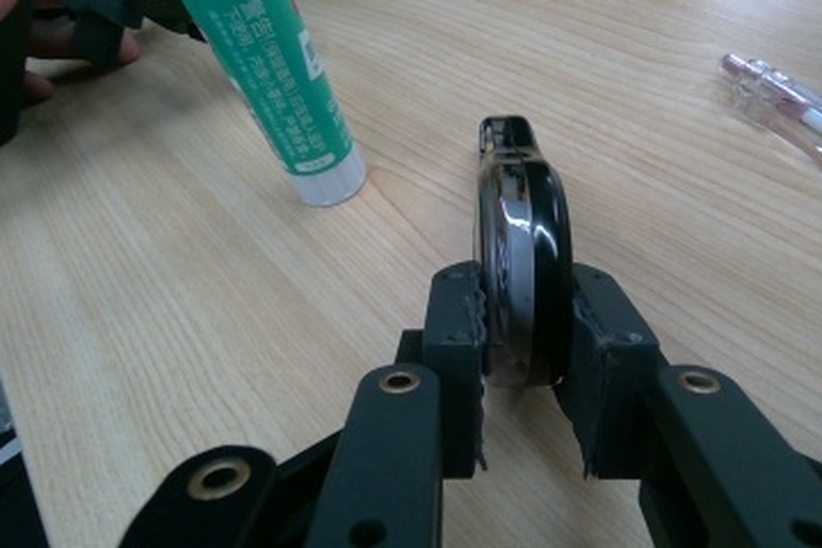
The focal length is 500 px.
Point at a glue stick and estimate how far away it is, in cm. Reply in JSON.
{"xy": [256, 33], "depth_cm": 12.1}
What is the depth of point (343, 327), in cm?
13.8
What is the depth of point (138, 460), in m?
0.124
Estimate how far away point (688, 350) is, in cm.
11.9
